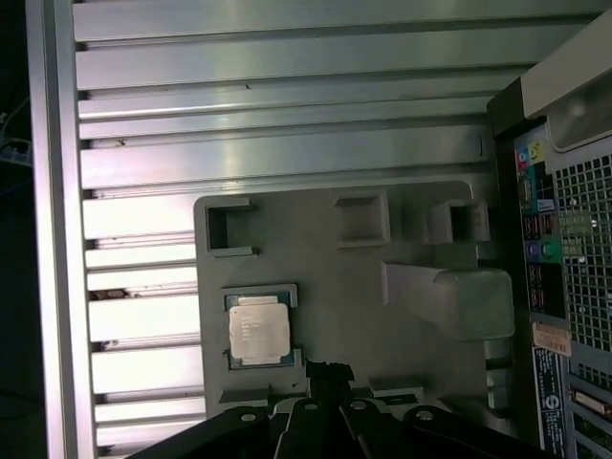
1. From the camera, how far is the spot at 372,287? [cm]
29 cm
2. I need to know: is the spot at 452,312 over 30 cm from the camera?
nope
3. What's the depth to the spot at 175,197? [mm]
296 mm
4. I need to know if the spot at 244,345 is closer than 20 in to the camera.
yep
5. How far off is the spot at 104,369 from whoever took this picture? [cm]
29 cm
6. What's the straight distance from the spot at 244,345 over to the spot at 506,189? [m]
0.23 m
